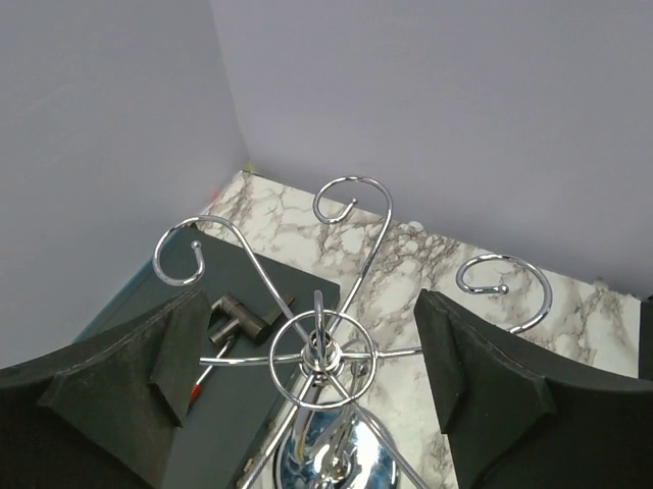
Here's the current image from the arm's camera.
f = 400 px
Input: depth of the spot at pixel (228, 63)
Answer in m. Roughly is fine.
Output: I'd say 0.67 metres.
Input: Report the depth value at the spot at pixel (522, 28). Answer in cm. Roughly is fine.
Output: It's 44 centimetres away.
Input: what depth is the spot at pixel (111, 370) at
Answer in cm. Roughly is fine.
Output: 8 centimetres, roughly.
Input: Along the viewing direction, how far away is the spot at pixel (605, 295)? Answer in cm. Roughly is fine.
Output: Looks like 59 centimetres.
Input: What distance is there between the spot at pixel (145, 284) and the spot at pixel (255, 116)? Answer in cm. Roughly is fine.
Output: About 36 centimetres apart.
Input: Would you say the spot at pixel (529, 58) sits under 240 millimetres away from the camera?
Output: No.
